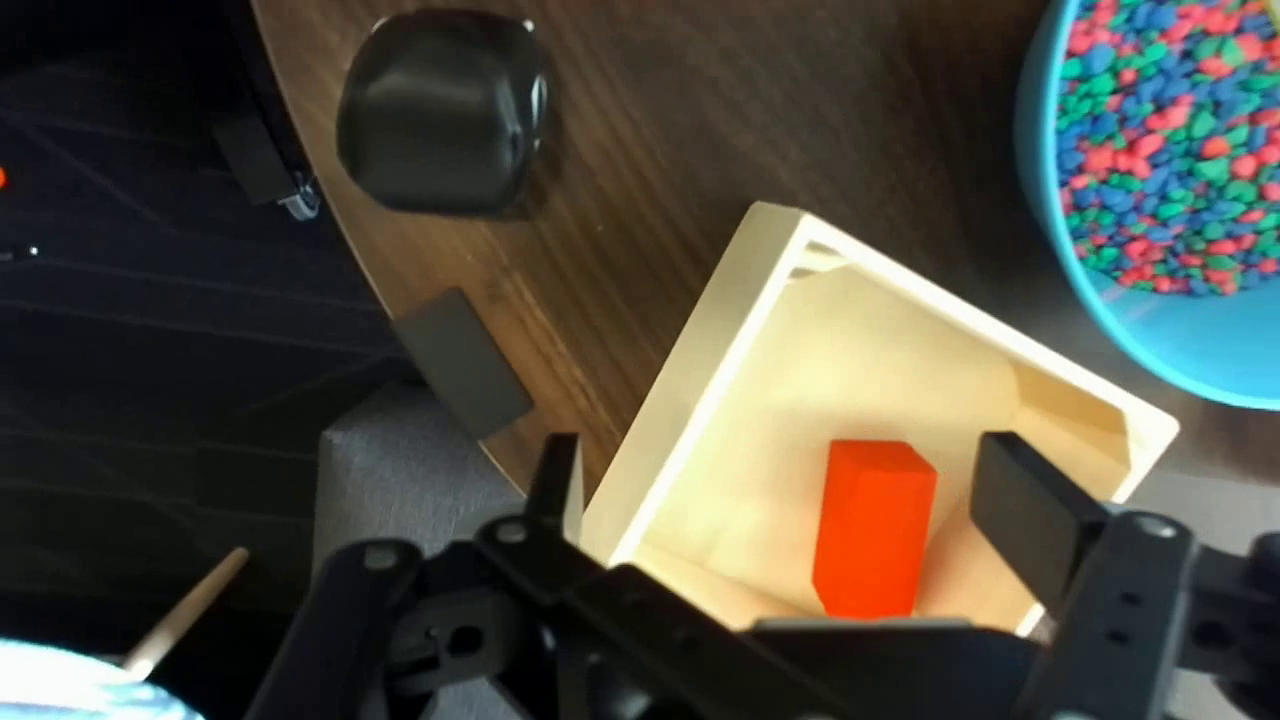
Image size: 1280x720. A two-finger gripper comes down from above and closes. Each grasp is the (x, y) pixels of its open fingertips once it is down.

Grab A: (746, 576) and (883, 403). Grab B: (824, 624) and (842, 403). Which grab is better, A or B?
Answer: B

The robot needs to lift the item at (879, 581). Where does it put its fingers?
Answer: [[794, 601], [920, 424]]

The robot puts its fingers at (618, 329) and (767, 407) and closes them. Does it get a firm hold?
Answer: Yes

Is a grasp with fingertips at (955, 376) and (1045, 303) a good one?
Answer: No

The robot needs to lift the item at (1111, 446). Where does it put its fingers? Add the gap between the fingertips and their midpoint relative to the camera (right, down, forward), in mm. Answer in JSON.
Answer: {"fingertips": [[880, 370], [939, 207]], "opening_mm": 52, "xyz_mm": [81, -23, 226]}

